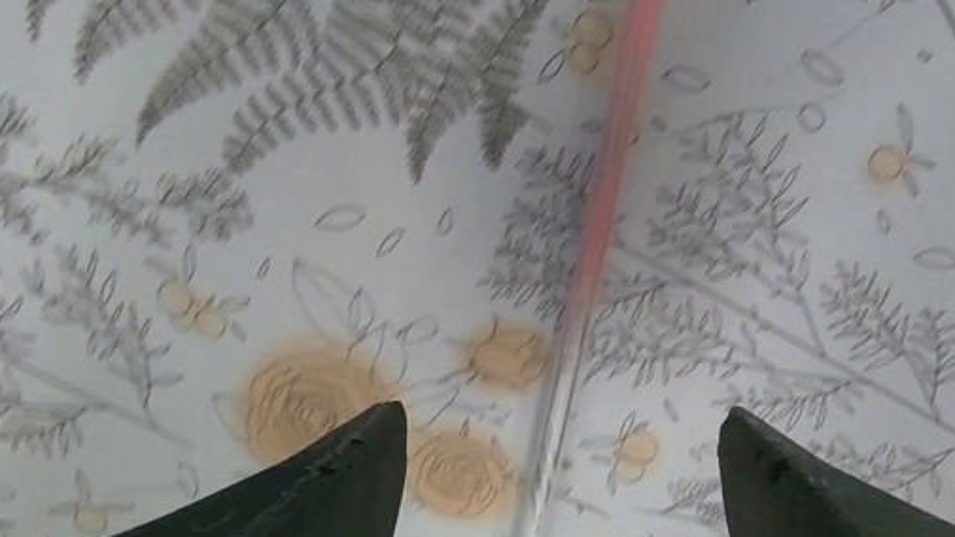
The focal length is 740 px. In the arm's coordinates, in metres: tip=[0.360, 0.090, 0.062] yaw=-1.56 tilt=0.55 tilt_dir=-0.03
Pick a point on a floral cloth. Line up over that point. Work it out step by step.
Floral cloth: pixel (282, 108)
Going straight down, the gripper lands at: (555, 341)
Gap right in the image ≈ -0.065 m
Gap up in the image ≈ 0.059 m
Image right, in the arm's axes = (cos(yaw), sin(yaw)) = (cos(-1.56), sin(-1.56)) = (0.011, -1.000)
Image up, in the arm's axes = (-sin(yaw), cos(yaw)) = (1.000, 0.011)
Move = gap right × image right + gap up × image up = -0.065 × (0.011, -1.000) + 0.059 × (1.000, 0.011) = (0.058, 0.066) m
Goal = tip + move = (0.360, 0.090) + (0.058, 0.066) = (0.418, 0.156) m
Distance to move = √(0.058² + 0.066²) = 0.088 m
Lined up already (within 0.02 m)? 0.088 ≥ 0.02, so no
